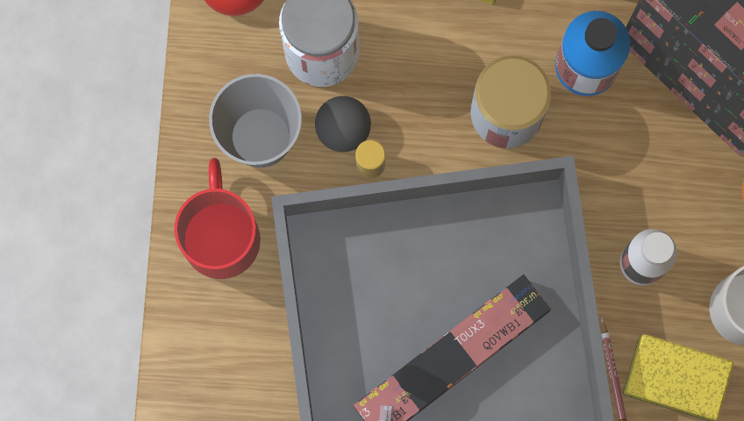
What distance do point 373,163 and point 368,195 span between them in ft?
0.117

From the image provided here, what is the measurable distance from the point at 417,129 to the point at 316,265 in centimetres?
17.4

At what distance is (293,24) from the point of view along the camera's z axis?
2045 mm

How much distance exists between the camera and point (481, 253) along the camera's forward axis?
2.160m

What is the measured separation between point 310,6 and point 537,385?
17.47 inches

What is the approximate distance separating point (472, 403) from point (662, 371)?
0.192 m

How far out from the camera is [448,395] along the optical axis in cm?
213.9

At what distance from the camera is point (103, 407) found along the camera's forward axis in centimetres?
292.4

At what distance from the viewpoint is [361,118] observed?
213.3 cm

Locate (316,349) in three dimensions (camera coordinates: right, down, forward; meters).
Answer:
(-0.056, 0.140, 2.146)

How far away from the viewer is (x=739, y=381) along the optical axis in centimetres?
214.3

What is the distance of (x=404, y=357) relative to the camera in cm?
214.5

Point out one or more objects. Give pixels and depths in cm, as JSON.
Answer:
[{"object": "ball", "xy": [342, 124], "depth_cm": 212.5}, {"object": "sponge", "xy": [678, 378], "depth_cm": 211.0}]

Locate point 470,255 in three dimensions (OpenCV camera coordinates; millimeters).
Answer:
(100, 46, 2160)

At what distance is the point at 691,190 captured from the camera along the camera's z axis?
85.49 inches
